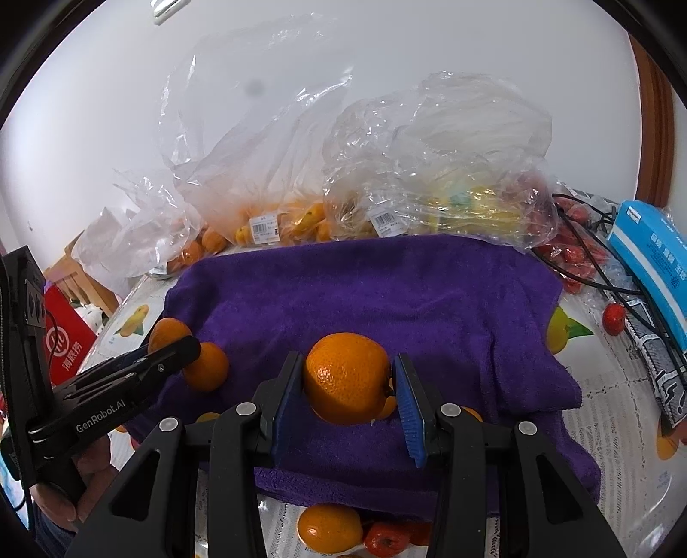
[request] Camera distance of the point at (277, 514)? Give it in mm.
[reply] Roughly 114 mm.
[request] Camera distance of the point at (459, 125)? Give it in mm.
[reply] Roughly 151 mm.
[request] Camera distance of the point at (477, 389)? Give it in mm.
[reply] Roughly 145 mm.
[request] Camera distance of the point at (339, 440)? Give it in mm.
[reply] Roughly 143 mm.
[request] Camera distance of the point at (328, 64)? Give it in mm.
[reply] Roughly 193 mm.
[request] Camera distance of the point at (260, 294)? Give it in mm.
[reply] Roughly 267 mm.
